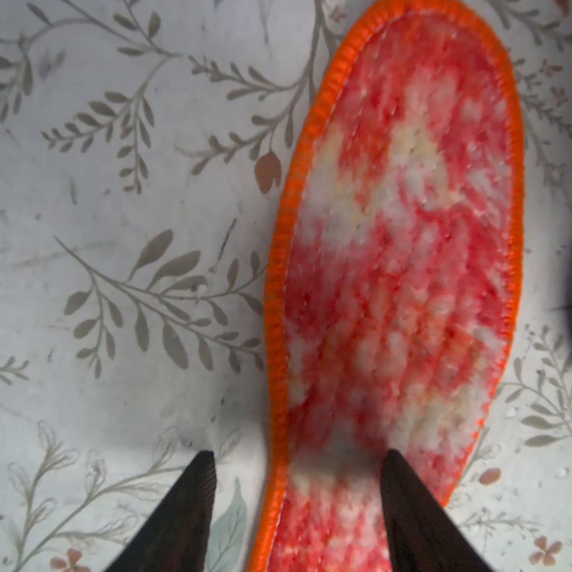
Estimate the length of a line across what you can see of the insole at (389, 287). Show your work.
Real span ≈ 7.8 cm
Edge pixels: (266, 280), (518, 296)
Apparent span = √((518 - 266)² + (296 - 280)²) = 253 px
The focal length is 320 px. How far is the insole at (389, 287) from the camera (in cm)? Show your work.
Depth = focal length · real span / apparent span = 320 · 7.8 / 253 = 9.9 cm
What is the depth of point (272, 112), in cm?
9.0
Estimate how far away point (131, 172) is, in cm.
8.9
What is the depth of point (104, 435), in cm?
9.9
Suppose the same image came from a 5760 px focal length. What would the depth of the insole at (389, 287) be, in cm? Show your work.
Depth = focal length · real span / apparent span = 5760 · 7.8 / 253 = 177.6 cm
